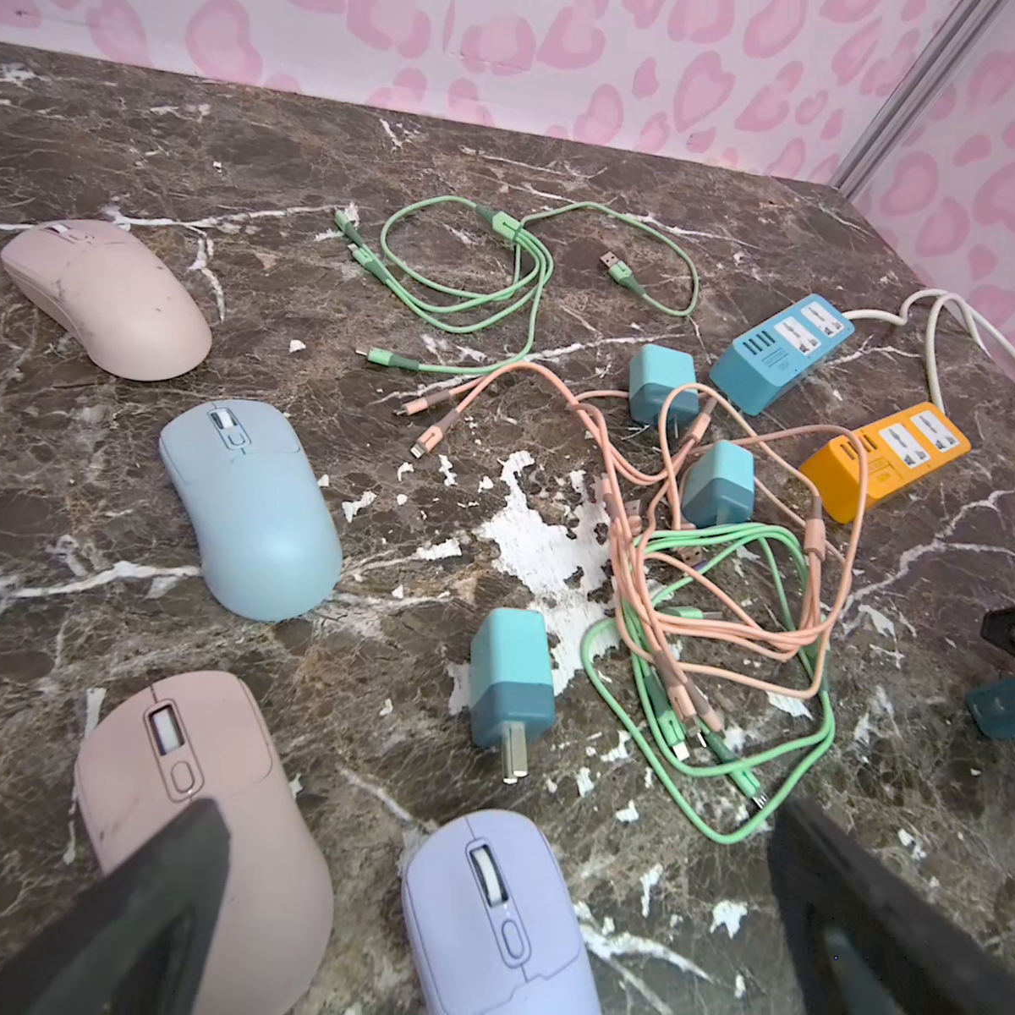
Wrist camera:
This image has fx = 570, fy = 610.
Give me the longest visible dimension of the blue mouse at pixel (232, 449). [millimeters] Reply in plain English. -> A ruler laid along the blue mouse at pixel (232, 449) would read about 106 mm.
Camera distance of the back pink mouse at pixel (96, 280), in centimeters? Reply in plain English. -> The range from the camera to the back pink mouse at pixel (96, 280) is 27.8 cm.
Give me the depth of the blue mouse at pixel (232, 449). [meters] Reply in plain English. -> The distance between the lens and the blue mouse at pixel (232, 449) is 0.253 m.
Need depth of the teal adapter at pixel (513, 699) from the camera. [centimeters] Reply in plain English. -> Looking through the camera, the teal adapter at pixel (513, 699) is about 22.5 cm away.
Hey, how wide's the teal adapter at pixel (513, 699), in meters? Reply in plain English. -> The estimated width of the teal adapter at pixel (513, 699) is 0.035 m.
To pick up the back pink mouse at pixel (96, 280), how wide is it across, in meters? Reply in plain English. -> The back pink mouse at pixel (96, 280) measures 0.055 m across.
